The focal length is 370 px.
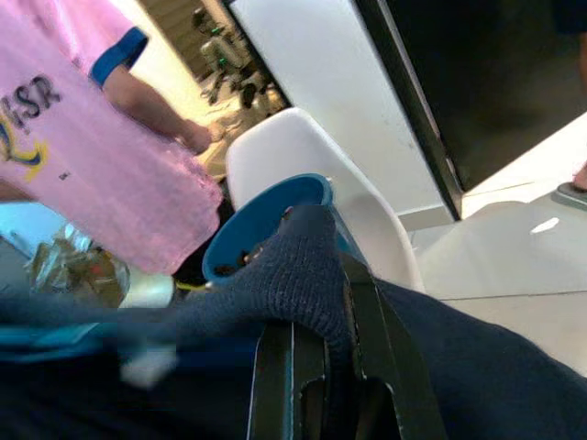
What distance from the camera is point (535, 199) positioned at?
119.7cm

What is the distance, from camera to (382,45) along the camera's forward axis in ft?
3.32

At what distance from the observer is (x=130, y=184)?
2.468 ft

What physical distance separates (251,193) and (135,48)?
375mm

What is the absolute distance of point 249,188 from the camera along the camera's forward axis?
873mm

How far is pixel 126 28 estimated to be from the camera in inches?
26.05

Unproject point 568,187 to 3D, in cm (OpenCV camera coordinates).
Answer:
(84.6, -8.9, 113.4)

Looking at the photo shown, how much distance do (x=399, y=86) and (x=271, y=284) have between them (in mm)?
1105

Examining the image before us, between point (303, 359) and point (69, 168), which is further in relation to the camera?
point (69, 168)

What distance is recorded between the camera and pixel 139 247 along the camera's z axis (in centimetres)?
80.2

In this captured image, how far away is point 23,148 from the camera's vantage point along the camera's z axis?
677 mm

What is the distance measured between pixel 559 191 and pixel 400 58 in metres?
0.65

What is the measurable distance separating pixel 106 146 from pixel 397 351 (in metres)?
0.77

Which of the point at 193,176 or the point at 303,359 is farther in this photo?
the point at 193,176

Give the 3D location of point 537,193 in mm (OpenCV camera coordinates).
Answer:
(802, -74, 1209)

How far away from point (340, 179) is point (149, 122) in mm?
411

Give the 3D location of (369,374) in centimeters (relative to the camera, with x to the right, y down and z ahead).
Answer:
(1.3, 2.7, 6.3)

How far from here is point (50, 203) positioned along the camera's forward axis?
73.3 centimetres

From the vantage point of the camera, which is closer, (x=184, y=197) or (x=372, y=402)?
(x=372, y=402)

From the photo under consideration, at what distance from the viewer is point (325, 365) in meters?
0.06

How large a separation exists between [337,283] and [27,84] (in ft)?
2.55
